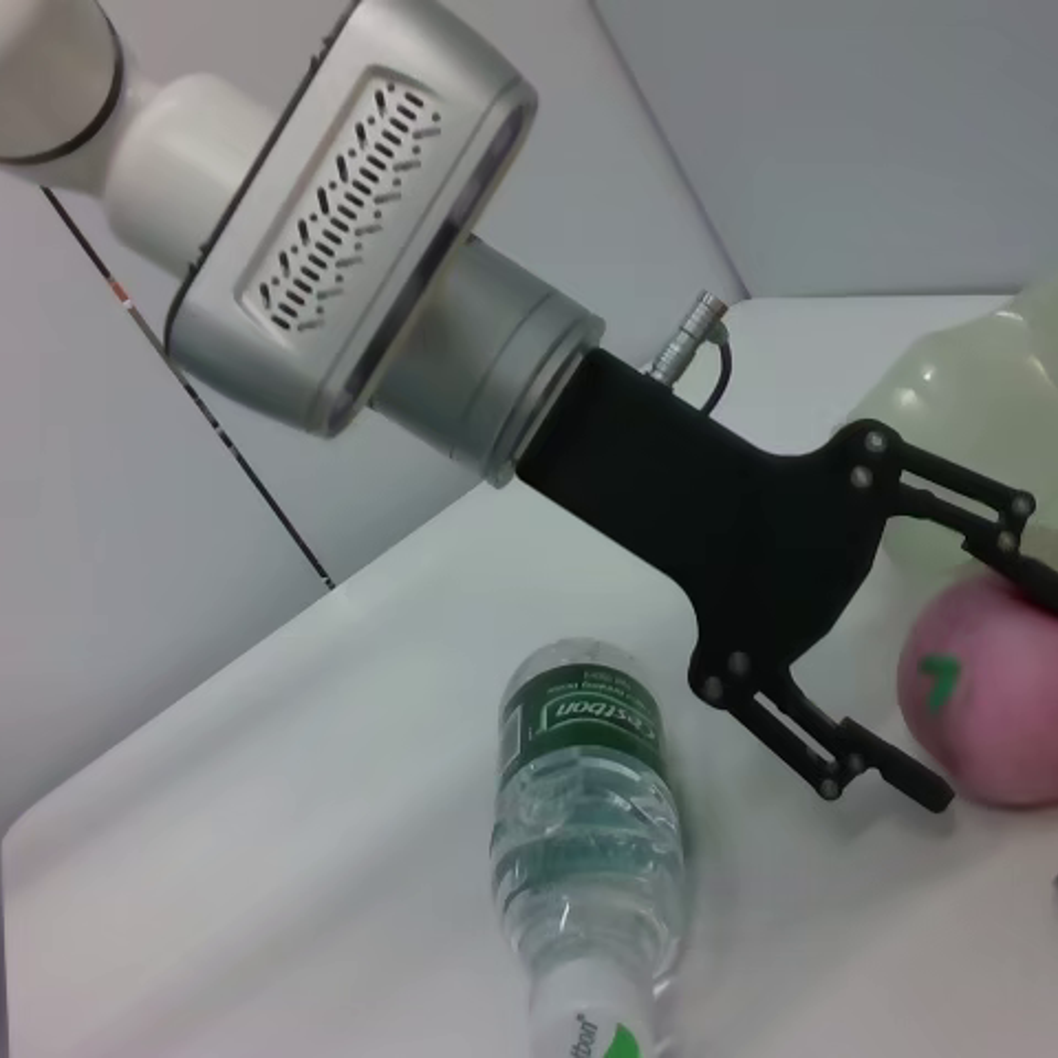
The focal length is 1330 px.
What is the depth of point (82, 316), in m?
0.815
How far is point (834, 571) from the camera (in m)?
0.347
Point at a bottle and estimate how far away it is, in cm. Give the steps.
Position in the image: (587, 843)
Opposite edges: (492, 848), (682, 848)
Size in pixels = 682 - 492 = 190 px
Actual size ≈ 5.7 cm
Distance = focal length × actual size / size in pixels = 1330 × 5.7 / 190 = 39.9 cm
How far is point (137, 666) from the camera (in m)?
0.860
